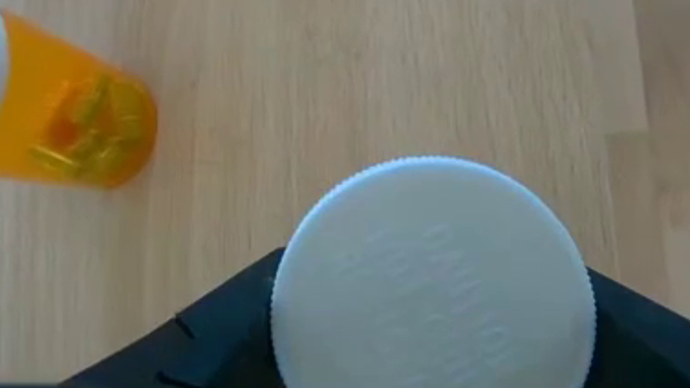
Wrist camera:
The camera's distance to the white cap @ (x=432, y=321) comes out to eight centimetres.
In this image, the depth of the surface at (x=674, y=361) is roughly six centimetres.
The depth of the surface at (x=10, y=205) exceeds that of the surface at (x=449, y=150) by four centimetres.
